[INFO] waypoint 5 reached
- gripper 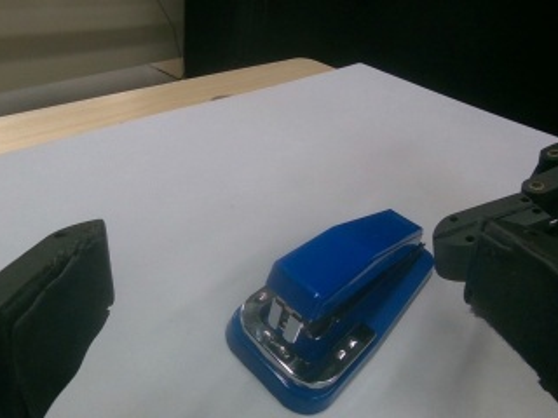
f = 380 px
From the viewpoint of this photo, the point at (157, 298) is 186 mm away.
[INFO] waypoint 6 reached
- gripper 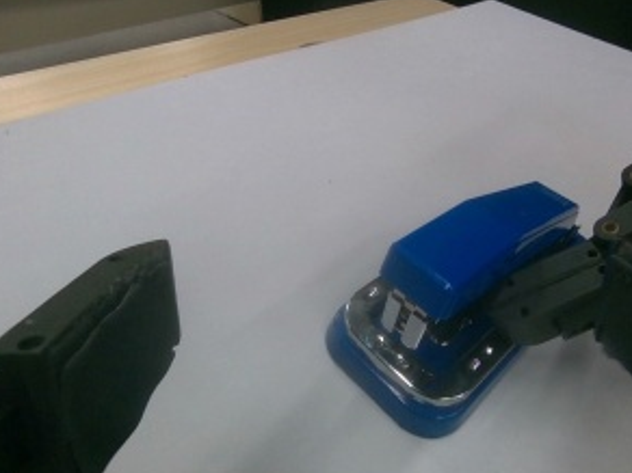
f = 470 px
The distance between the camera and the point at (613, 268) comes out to 82 mm.
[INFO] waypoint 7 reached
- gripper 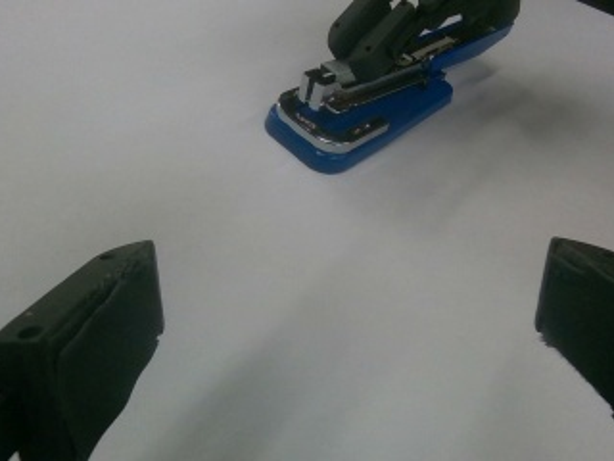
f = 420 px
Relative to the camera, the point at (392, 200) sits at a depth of 216 mm.
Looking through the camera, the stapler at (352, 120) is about 226 mm away.
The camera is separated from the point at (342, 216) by 203 mm.
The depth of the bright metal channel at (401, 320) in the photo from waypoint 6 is 145 mm.
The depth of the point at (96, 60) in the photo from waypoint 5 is 1416 mm.
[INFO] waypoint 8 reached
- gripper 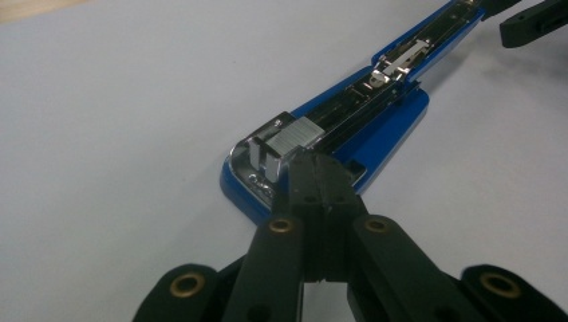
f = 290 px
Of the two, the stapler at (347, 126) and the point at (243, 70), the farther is the point at (243, 70).
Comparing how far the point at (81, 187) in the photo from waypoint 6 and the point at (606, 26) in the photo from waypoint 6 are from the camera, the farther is the point at (606, 26) in the photo from waypoint 6.
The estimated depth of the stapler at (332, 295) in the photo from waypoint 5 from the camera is 139 mm.
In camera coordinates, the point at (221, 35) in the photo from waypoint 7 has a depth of 296 mm.
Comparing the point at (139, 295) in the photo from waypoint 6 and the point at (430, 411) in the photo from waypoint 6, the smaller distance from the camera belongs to the point at (139, 295) in the photo from waypoint 6.
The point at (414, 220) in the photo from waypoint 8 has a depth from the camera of 137 mm.
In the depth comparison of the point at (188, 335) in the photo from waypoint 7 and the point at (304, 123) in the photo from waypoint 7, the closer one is the point at (188, 335) in the photo from waypoint 7.
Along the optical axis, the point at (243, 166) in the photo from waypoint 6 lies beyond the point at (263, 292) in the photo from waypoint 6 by 59 mm.
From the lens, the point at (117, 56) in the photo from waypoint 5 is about 1485 mm away.
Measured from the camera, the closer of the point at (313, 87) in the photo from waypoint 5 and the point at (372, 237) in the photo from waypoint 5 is the point at (372, 237) in the photo from waypoint 5.
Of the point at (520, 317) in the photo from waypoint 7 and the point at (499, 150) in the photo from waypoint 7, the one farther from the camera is the point at (499, 150) in the photo from waypoint 7.
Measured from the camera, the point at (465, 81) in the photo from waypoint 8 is 211 mm away.
